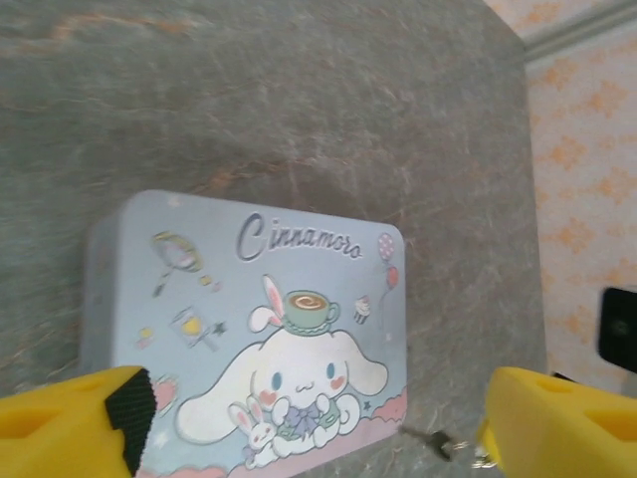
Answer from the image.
If the gripper moves 30 millimetres in the direction it points, is it still short of the pastel tin box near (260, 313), or not?
=> yes
Check: the pastel tin box lies to the left of the end effector?
=> yes
